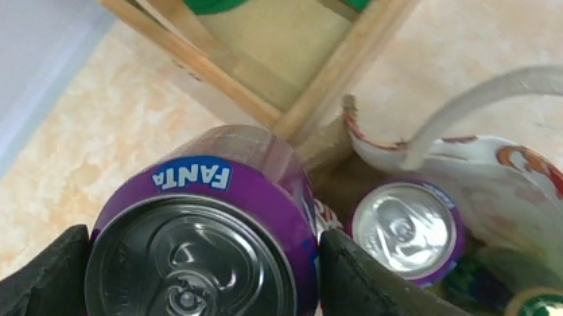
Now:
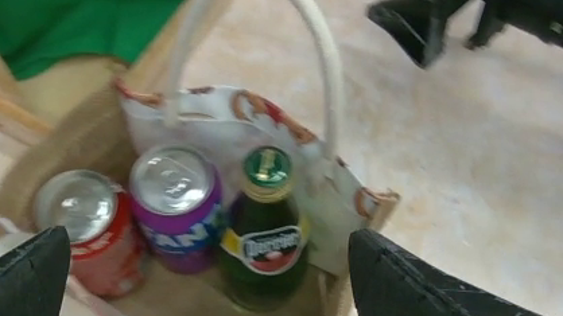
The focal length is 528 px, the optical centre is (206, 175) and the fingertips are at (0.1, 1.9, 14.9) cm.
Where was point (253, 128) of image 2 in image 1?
[521, 176]
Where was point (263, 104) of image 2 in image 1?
[545, 166]
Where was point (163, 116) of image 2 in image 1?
[403, 159]
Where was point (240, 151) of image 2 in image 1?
[496, 186]
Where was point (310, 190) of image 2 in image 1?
out of view
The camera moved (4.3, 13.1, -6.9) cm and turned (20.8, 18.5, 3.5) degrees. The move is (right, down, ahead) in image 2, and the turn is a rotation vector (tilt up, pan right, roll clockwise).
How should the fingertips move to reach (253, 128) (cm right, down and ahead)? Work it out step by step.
Match in image 1: (521, 176)
Lens distortion: small
With the camera's turn undone = (521, 176) rotated by (-20.8, -18.5, -3.5) degrees = (337, 351)
Shift in y = 351 − 128 = 223 px
Pixels from centre = 351 − 175 = 176 px
Depth = (focal length × move down − pixels from centre × move ahead) / shift = (528 × 13.1 − 176 × (-6.9)) / 223 = (6916.8 − (-1214.4)) / 223 = 8131.2 / 223 = 36.5 cm
Right of the camera = (x − centre x) × depth / focal length = (253 − 206) × 36.5 / 528 = 3.2 cm
Down from the camera = (y − centre y) × depth / focal length = (128 − 175) × 36.5 / 528 = -3.2 cm
Offset = (right, down, depth) − fingertips = (3.2, -3.2, 36.5) − (0.1, 1.9, 14.9) = (3.1, -5.1, 21.6) cm
Would closing now pinch that exact spot? no
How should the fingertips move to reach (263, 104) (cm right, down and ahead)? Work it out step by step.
Match in image 1: (545, 166)
Lens distortion: small
With the camera's turn undone = (545, 166) rotated by (-20.8, -18.5, -3.5) degrees = (354, 340)
Shift in y = 340 − 104 = 236 px
Pixels from centre = 340 − 175 = 165 px
Depth = (focal length × move down − pixels from centre × move ahead) / shift = (528 × 13.1 − 165 × (-6.9)) / 236 = (6916.8 − (-1138.5)) / 236 = 8055.3 / 236 = 34.1 cm
Right of the camera = (x − centre x) × depth / focal length = (263 − 206) × 34.1 / 528 = 3.7 cm
Down from the camera = (y − centre y) × depth / focal length = (104 − 175) × 34.1 / 528 = -4.6 cm
Offset = (right, down, depth) − fingertips = (3.7, -4.6, 34.1) − (0.1, 1.9, 14.9) = (3.6, -6.5, 19.2) cm
Would closing now pinch that exact spot? no
